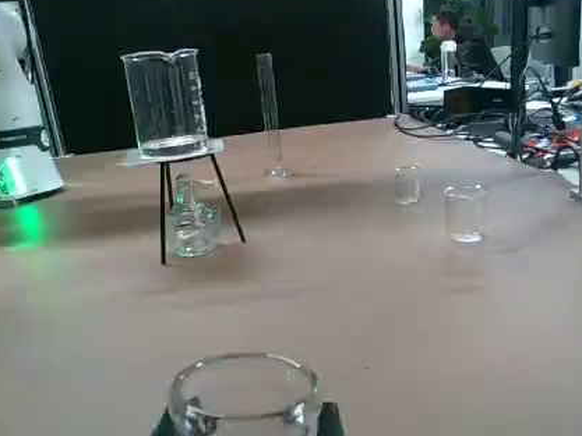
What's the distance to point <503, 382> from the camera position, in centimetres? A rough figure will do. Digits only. 36
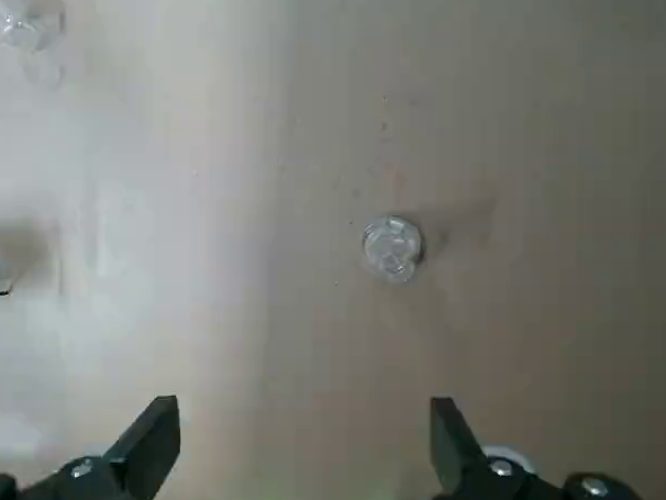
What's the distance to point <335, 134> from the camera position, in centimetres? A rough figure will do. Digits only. 58
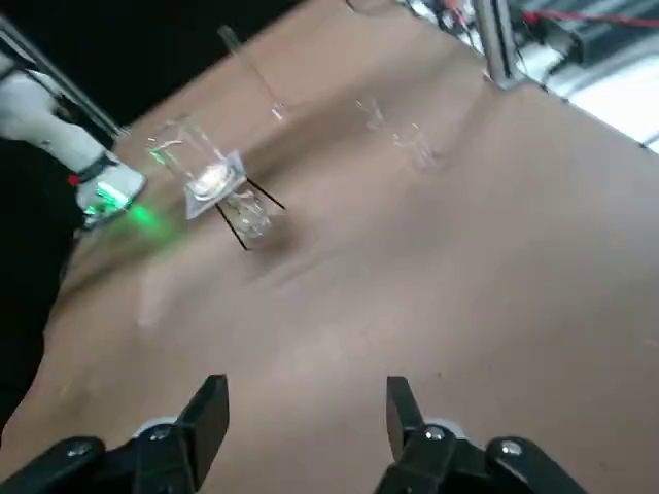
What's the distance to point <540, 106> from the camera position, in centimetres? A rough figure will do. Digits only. 64
